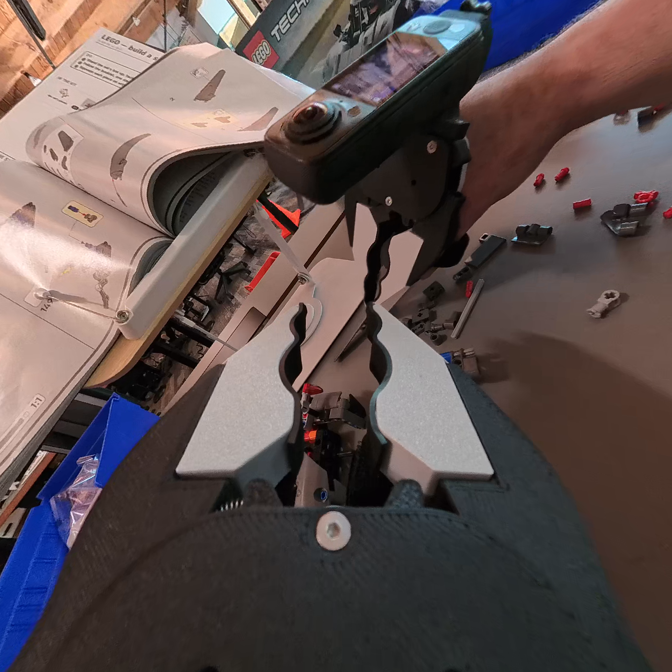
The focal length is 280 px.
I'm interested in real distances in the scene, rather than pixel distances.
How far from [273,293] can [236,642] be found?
0.526 m

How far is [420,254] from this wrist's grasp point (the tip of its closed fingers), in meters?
0.085

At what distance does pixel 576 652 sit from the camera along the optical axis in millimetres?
37

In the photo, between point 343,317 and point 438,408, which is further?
point 343,317

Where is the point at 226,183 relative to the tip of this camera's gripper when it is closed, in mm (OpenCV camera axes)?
(-101, -124, 107)

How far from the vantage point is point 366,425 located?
0.235m

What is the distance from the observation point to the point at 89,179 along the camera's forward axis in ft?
0.793

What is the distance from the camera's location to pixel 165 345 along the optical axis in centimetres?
183.9

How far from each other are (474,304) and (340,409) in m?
0.136

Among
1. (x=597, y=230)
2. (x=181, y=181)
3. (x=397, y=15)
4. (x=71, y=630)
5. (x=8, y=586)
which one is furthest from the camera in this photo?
(x=397, y=15)

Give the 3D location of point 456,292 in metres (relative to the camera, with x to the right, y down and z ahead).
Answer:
(0.105, -0.038, 0.245)

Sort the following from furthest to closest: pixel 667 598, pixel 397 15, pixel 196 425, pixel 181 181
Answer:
pixel 397 15, pixel 181 181, pixel 667 598, pixel 196 425

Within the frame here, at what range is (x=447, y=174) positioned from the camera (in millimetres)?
154

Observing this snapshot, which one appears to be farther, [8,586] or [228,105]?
[8,586]

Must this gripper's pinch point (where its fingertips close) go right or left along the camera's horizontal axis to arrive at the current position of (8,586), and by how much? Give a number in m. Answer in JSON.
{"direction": "left", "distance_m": 0.417}

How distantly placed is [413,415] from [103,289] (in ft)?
0.922

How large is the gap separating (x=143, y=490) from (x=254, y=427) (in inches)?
0.99

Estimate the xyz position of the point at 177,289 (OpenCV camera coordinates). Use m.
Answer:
(-0.144, -0.042, 0.256)

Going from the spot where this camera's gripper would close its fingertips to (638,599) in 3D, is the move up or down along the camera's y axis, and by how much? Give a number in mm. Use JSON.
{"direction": "down", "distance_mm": 117}

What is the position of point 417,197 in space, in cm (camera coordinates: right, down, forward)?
(5.0, -8.5, 17.3)

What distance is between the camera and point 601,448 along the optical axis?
0.137m

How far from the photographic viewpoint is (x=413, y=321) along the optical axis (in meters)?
0.251

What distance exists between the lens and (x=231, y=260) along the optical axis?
4556mm

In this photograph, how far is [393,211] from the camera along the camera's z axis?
0.204 metres

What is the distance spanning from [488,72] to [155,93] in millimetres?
451

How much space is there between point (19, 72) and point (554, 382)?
633.6cm

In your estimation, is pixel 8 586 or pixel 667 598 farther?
pixel 8 586
